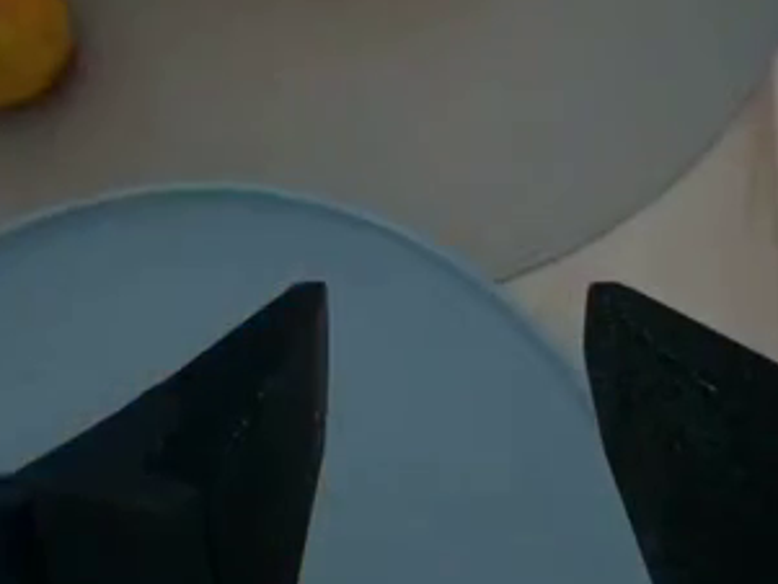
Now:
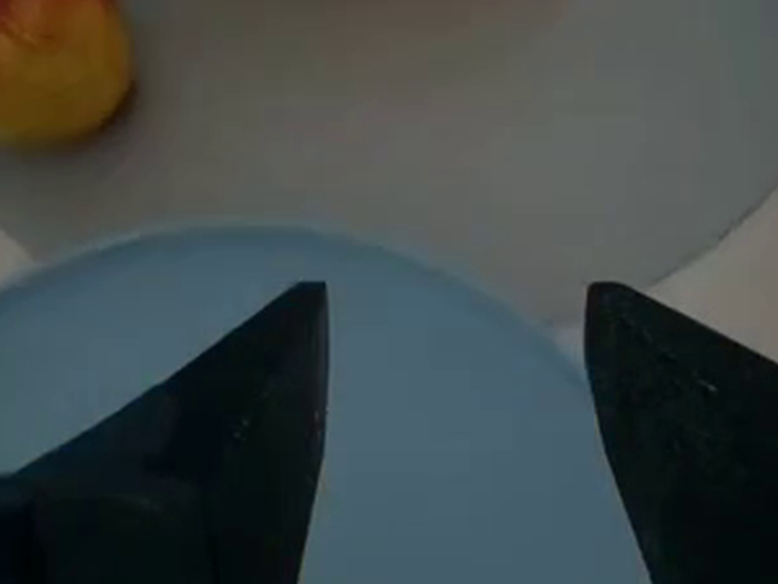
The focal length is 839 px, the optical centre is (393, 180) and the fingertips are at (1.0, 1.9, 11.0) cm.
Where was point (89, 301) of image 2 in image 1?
[36, 271]
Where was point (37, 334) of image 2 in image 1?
out of view
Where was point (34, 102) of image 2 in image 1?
out of view
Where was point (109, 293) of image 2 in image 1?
[57, 262]
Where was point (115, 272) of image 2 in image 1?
[62, 241]
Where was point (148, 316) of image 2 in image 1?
[99, 285]
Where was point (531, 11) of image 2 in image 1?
out of view
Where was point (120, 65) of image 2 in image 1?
[59, 31]
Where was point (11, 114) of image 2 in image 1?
out of view
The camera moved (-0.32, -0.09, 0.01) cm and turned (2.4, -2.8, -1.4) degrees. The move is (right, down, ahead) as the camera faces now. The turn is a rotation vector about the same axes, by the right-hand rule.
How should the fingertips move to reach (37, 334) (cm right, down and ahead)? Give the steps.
Match in image 1: out of view, so can't triangulate
Depth ≈ 24.5 cm
Right of the camera = (x - centre x) * depth / focal length = (37 - 393) * 24.5 / 839 = -10.4 cm
Down from the camera = (y - centre y) * depth / focal length = (334 - 180) * 24.5 / 839 = 4.5 cm
Offset = (right, down, depth) - fingertips = (-10.4, 4.5, 24.5) - (1.0, 1.9, 11.0) = (-11.4, 2.6, 13.5) cm
Is that point where the fingertips would close? no
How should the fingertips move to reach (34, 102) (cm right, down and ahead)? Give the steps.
Match in image 1: out of view, so can't triangulate
Depth ≈ 24.1 cm
Right of the camera = (x - centre x) * depth / focal length = (34 - 393) * 24.1 / 839 = -10.3 cm
Down from the camera = (y - centre y) * depth / focal length = (102 - 180) * 24.1 / 839 = -2.2 cm
Offset = (right, down, depth) - fingertips = (-10.3, -2.2, 24.1) - (1.0, 1.9, 11.0) = (-11.3, -4.1, 13.1) cm
Is that point where the fingertips would close? no
